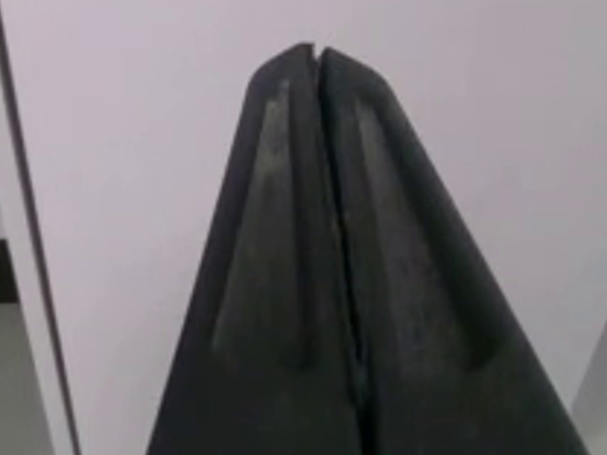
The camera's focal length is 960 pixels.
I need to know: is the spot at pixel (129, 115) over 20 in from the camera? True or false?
False

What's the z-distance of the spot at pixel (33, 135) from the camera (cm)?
About 32.1 cm.

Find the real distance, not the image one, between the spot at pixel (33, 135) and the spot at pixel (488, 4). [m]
0.159 m

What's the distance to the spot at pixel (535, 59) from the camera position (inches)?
I'd estimate 12.9 in.

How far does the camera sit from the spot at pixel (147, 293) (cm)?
It's about 39.0 cm away.

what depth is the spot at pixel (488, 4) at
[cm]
The spot at pixel (488, 4) sits about 30.8 cm away.

